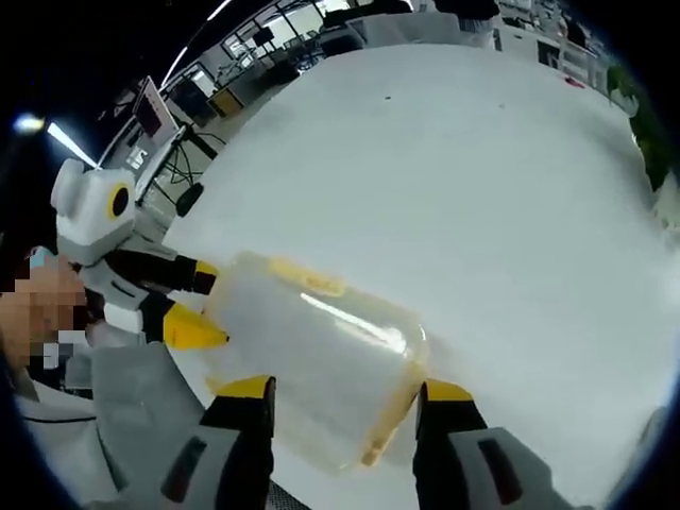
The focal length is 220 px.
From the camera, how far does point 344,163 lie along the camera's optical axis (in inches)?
11.31

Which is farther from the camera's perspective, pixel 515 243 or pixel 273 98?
pixel 273 98

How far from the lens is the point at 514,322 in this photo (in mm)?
142

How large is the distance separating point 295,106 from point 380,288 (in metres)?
0.537

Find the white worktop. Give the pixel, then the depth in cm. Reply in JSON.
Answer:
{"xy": [478, 159], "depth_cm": 21.0}

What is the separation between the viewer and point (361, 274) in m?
0.214

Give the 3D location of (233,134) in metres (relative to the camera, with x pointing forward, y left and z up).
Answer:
(2.571, 1.593, 2.028)

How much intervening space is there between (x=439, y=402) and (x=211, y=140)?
12.966ft

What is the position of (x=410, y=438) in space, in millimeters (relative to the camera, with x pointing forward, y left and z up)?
(140, -57, -136)

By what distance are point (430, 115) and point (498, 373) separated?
0.355m

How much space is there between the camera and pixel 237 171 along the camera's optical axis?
0.416 metres

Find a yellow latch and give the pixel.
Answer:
[308,278]

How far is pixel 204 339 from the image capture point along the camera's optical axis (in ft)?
0.429

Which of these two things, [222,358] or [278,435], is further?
[222,358]

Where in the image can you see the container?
[319,356]

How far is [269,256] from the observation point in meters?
0.271

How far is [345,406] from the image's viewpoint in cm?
16.6

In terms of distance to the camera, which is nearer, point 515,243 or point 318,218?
point 515,243

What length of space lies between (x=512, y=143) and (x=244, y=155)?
524 mm

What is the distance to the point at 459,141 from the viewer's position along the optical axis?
230mm
